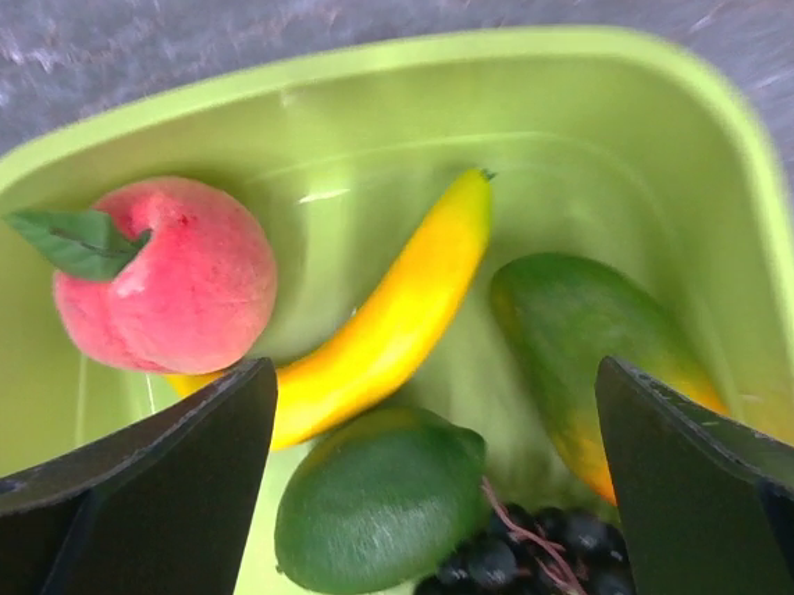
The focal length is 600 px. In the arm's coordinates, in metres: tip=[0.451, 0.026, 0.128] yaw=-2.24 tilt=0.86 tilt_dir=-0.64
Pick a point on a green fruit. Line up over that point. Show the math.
Green fruit: pixel (383, 503)
Going straight down, the gripper lands at: (443, 340)
Offset right in the picture ≈ -0.021 m
Offset up in the picture ≈ -0.055 m
Picture right, in the arm's axes = (cos(yaw), sin(yaw)) = (cos(-2.24), sin(-2.24)) = (-0.620, -0.784)
Picture up, in the arm's axes = (-sin(yaw), cos(yaw)) = (0.784, -0.620)
Move = offset right * picture right + offset up * picture up = -0.021 * (-0.620, -0.784) + (-0.055) * (0.784, -0.620) = (-0.030, 0.051) m
Goal = tip + move = (0.451, 0.026) + (-0.030, 0.051) = (0.421, 0.077) m
Length of the move = sqrt((-0.030)^2 + 0.051^2) = 0.059 m
Already lined up (within 0.02 m)? 0.059 >= 0.02, so no
